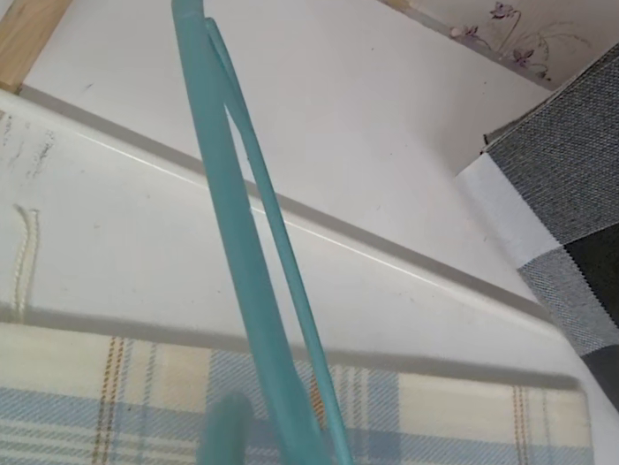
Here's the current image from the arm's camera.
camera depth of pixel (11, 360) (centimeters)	36.3
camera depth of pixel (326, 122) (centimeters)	48.3
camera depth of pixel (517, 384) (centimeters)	45.1
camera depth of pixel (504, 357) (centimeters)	45.6
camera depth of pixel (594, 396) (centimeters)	46.5
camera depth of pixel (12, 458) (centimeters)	35.3
